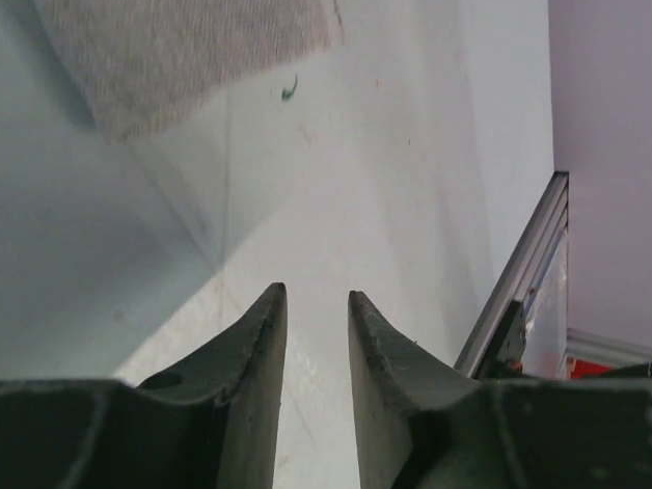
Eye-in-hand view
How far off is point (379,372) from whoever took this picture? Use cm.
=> It's 8.0 centimetres away.
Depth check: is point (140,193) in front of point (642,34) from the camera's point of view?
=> Yes.
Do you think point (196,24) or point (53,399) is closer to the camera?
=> That would be point (53,399).
